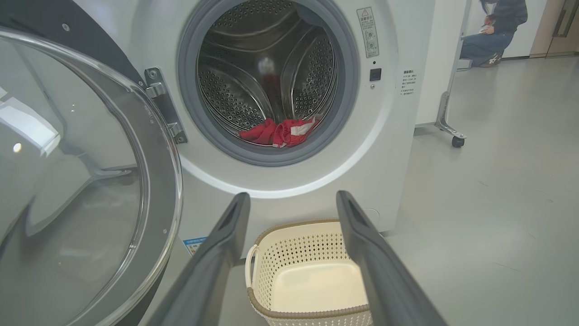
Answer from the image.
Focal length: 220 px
How far is point <366, 52> from where the picture was taken? Use cm.
Answer: 38.7 centimeters
Would you say point <142, 114> lies more than 60 centimeters from where the camera is? (Y/N)
Answer: N
In three-dimensional space, how far apart are point <122, 295> and point <438, 172>? Use cm.
Answer: 105.4 centimeters
